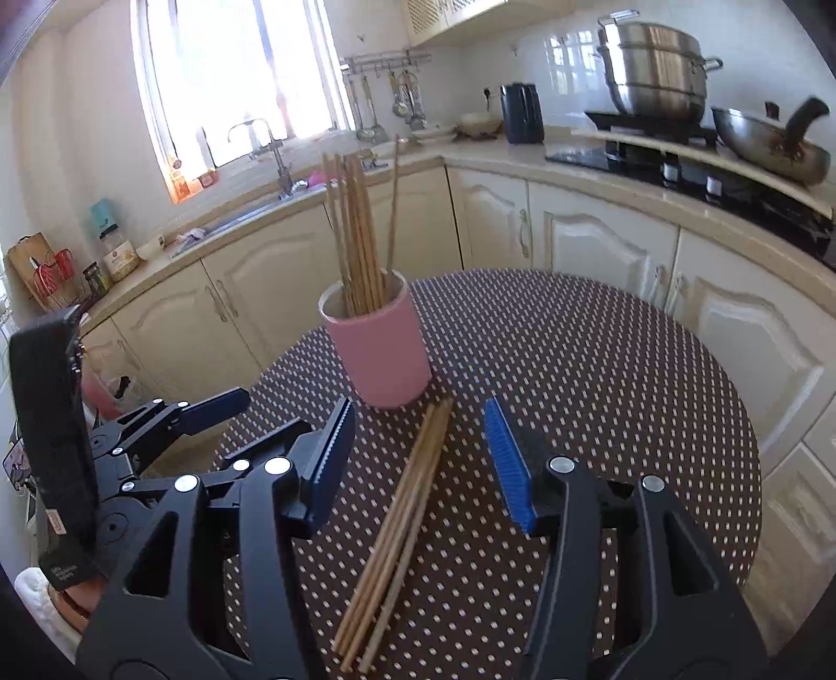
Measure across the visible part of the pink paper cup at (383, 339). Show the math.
Real size ≈ 7.8 cm
Edge pixels: (338, 354), (420, 328)
Size in the image = √((420 − 338)² + (354 − 328)²) = 86 px
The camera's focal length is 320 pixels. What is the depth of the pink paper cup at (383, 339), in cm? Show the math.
Distance = focal length × real size ÷ size in the image = 320 × 7.8 ÷ 86 = 29.0 cm
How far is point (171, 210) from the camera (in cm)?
110.4
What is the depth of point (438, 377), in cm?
33.7
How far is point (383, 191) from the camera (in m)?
0.991
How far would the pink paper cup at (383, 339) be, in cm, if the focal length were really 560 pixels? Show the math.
Distance = focal length × real size ÷ size in the image = 560 × 7.8 ÷ 86 = 50.8 cm
